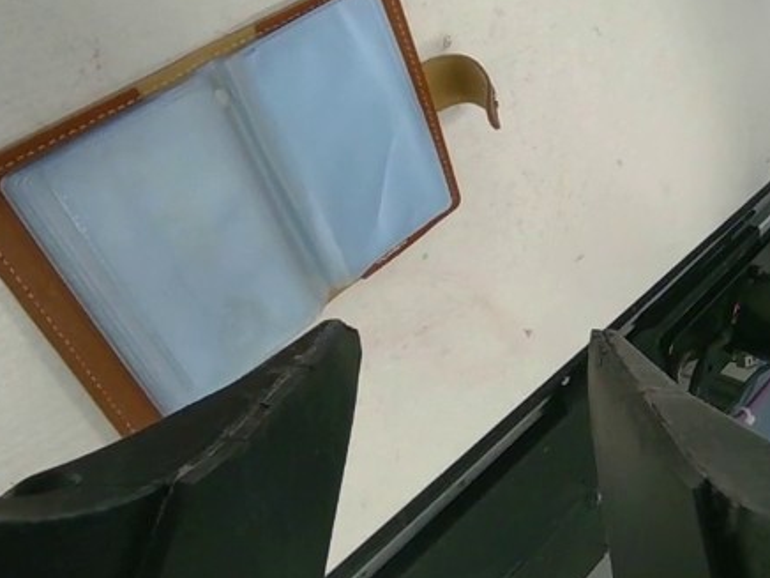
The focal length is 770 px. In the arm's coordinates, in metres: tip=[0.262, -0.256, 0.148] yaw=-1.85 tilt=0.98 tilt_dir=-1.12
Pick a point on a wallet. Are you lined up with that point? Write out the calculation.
Wallet: pixel (184, 214)
Spot straight below the gripper: (165, 223)
Error right in the picture ≈ 0.006 m
Error up in the picture ≈ 0.002 m
Picture right, in the arm's axes = (cos(yaw), sin(yaw)) = (cos(-1.85), sin(-1.85)) = (-0.276, -0.961)
Picture up, in the arm's axes = (-sin(yaw), cos(yaw)) = (0.961, -0.276)
Move = error right * picture right + error up * picture up = 0.006 * (-0.276, -0.961) + 0.002 * (0.961, -0.276) = (0.000, -0.006) m
New position = tip + move = (0.262, -0.256) + (0.000, -0.006) = (0.262, -0.262) m
Distance to move = sqrt(0.000^2 + (-0.006)^2) = 0.006 m
Lined up (within 0.02 m)? 0.006 < 0.02, so yes
